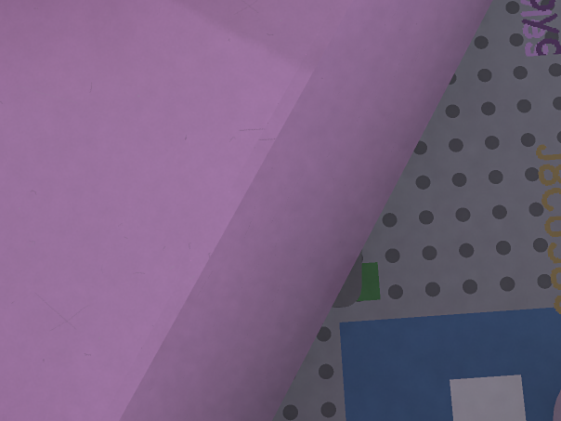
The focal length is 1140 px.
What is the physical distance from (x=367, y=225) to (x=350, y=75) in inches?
8.67

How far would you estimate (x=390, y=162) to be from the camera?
53.6 centimetres

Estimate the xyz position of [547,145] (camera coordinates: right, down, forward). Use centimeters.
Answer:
(14.1, -3.4, 59.8)

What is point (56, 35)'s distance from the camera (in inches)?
12.23

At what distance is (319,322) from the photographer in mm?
569

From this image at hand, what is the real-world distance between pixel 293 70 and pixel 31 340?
0.097 meters

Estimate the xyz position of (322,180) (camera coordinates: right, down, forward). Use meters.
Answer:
(0.014, -0.010, 0.391)

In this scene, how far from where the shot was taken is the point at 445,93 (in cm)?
61.0

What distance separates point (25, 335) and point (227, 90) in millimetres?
82

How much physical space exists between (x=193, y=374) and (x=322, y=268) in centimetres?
15.7

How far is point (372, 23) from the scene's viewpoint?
347 mm

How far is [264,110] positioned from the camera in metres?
0.301

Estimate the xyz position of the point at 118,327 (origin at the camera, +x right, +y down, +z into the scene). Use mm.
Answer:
(-41, 29, 288)

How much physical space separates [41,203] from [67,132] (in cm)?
2.0

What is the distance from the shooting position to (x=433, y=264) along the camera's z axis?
586 millimetres

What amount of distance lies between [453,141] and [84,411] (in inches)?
14.13

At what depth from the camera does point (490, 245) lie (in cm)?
58.6

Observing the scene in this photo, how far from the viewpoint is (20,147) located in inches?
11.93
